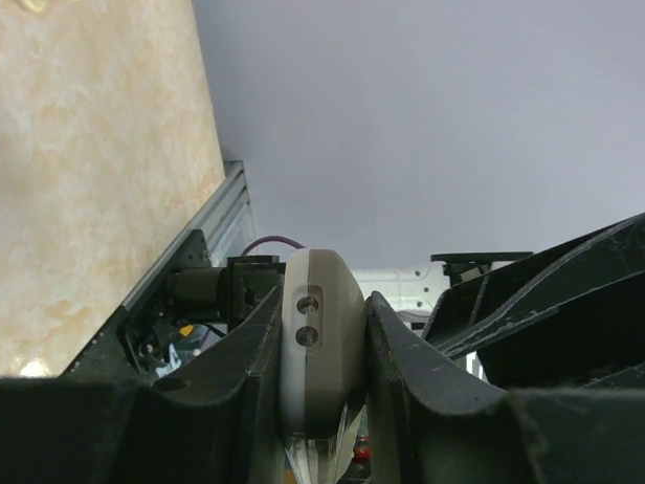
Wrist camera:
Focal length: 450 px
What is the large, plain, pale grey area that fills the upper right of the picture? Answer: It appears to be a plain, smooth wall.
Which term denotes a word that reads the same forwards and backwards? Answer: Palindrome
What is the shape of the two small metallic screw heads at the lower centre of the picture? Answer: Round
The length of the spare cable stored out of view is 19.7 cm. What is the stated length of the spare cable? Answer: The spare cable is stated to be 19.7 cm long.
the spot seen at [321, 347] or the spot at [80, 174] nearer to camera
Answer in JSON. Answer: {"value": "spot seen at [321, 347]"}
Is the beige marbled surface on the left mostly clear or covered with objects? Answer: The beige marbled surface is mostly clear.
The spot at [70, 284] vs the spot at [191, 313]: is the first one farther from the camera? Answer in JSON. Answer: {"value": false}
